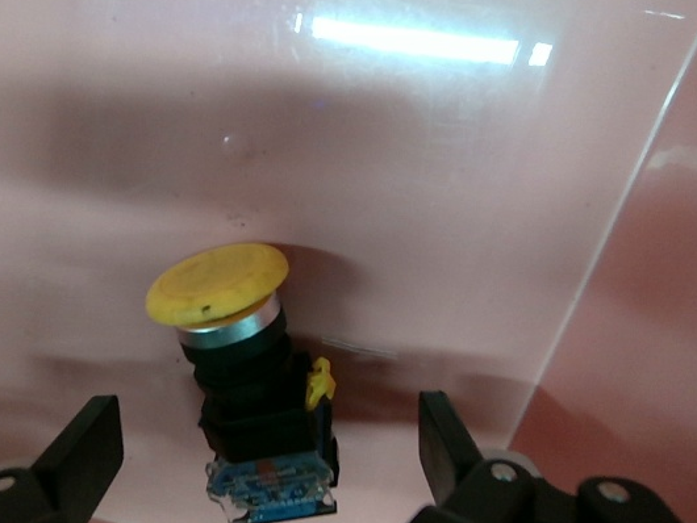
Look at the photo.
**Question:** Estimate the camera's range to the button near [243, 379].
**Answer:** about 13.3 cm

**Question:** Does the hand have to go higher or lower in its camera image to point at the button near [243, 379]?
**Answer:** up

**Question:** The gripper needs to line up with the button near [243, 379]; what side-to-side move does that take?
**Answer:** left: 0.6 cm

